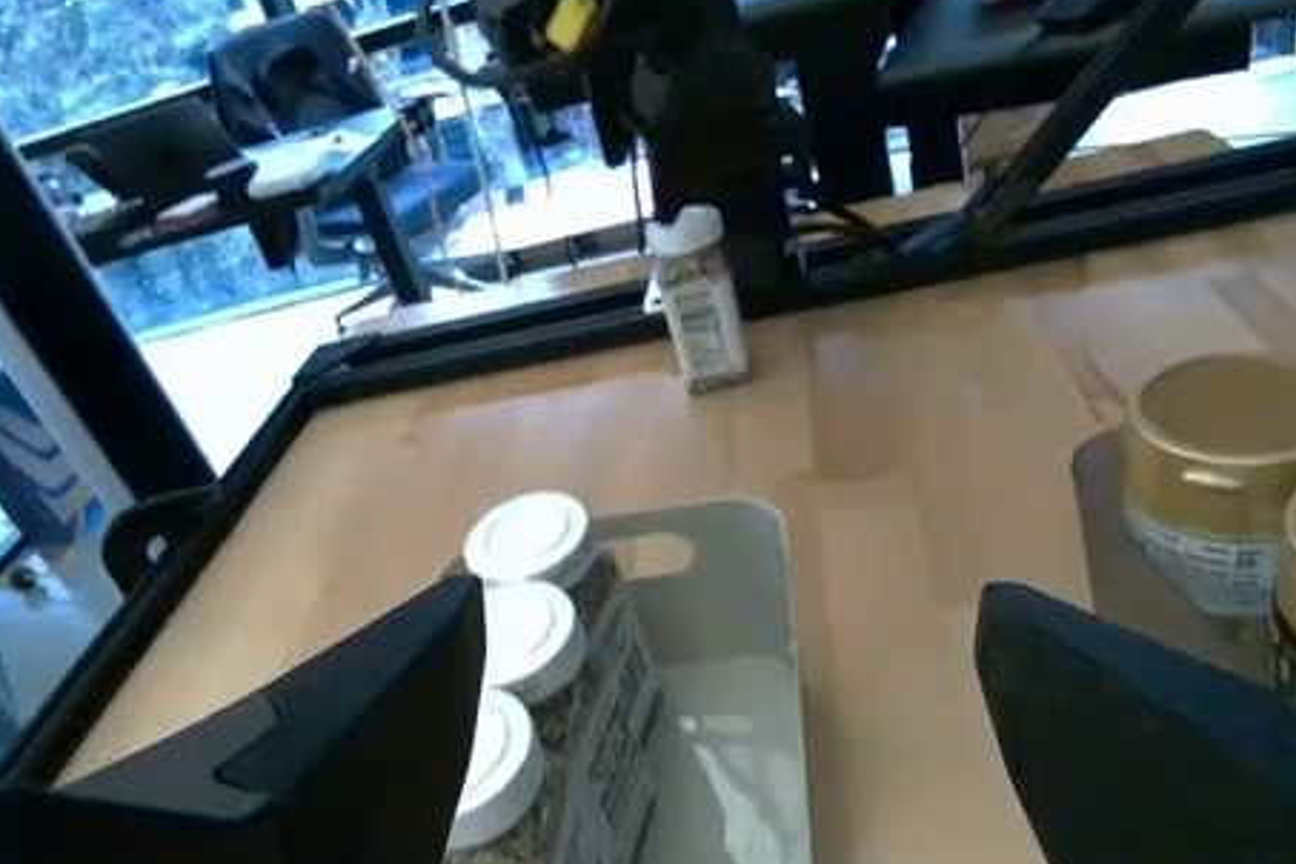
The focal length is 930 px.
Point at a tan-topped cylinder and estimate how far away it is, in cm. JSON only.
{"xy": [1248, 421], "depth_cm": 26.2}
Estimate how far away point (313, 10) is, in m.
2.96
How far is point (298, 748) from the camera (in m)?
0.07
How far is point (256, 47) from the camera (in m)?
2.84
